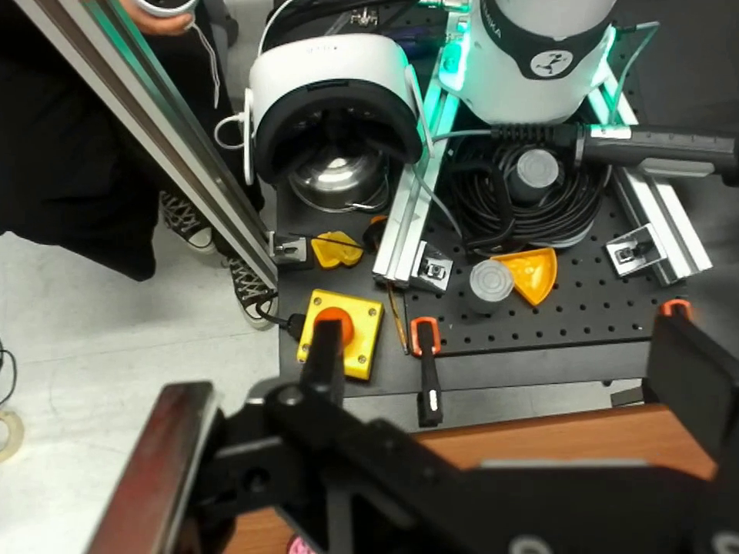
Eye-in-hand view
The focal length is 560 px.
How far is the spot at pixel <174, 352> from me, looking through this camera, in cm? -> 133.6 cm
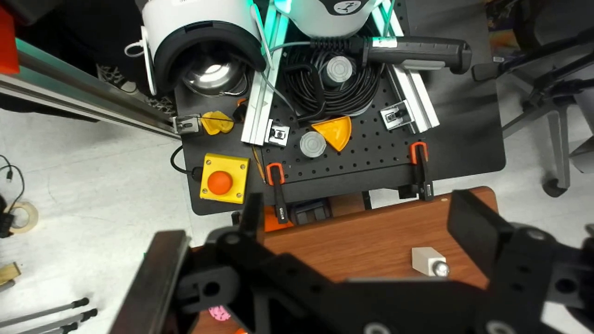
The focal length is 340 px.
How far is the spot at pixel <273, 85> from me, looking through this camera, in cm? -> 56.6 cm
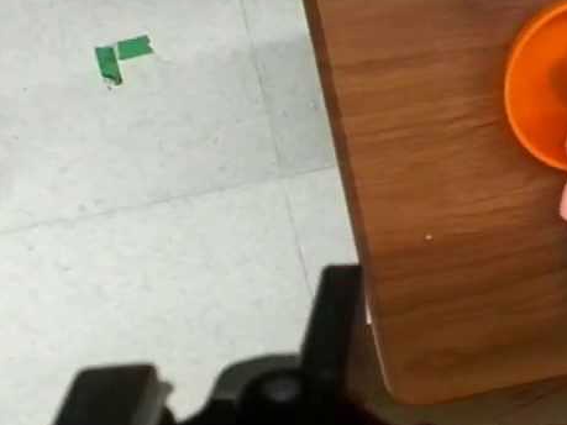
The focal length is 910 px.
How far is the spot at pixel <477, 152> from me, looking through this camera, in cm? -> 46.3 cm
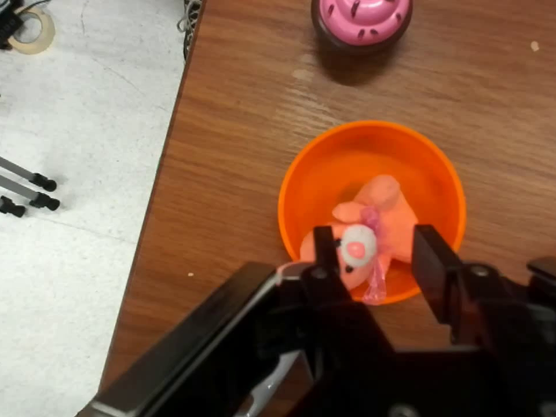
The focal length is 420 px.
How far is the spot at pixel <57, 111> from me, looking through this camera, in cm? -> 107.4 cm
